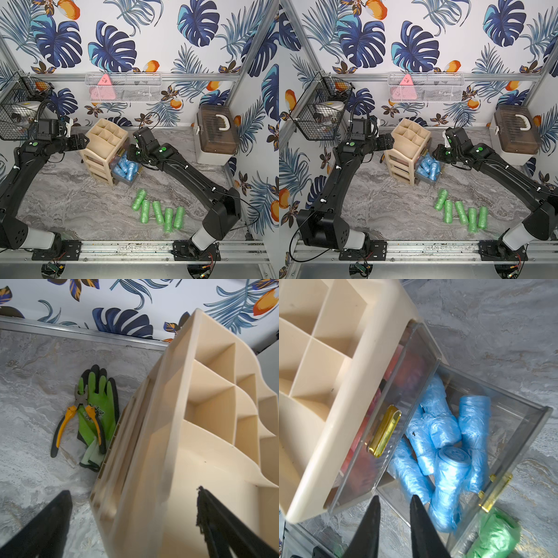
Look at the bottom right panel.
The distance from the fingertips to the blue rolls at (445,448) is 11.4 cm.
